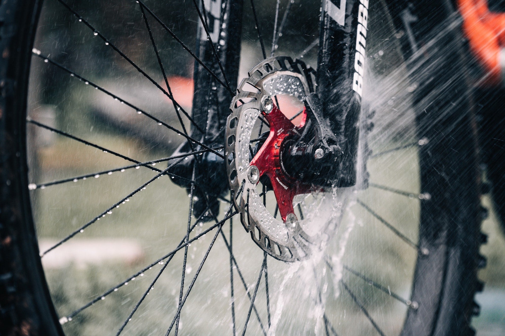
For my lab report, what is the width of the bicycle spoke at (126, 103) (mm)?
2 millimetres

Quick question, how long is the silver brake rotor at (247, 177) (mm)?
190 millimetres

